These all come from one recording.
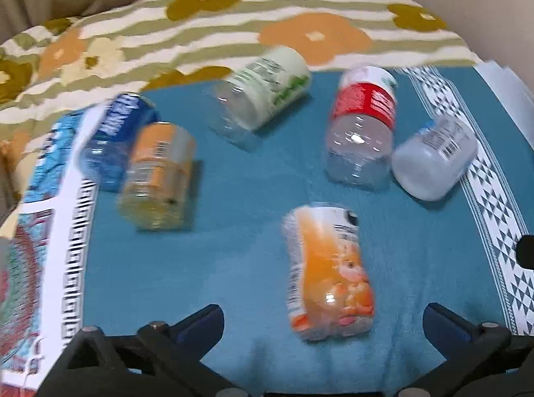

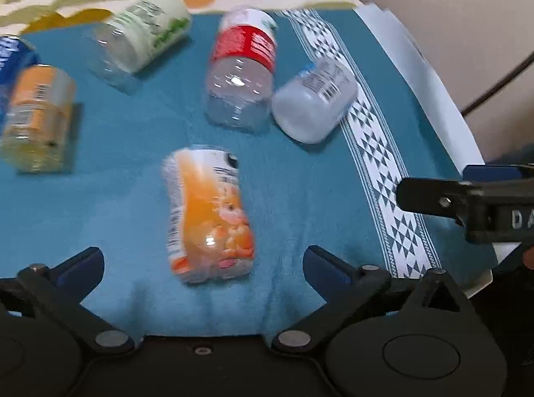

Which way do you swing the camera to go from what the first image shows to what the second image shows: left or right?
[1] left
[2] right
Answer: 2
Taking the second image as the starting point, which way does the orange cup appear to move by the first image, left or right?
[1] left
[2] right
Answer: 2
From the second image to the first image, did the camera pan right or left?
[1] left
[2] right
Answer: 1
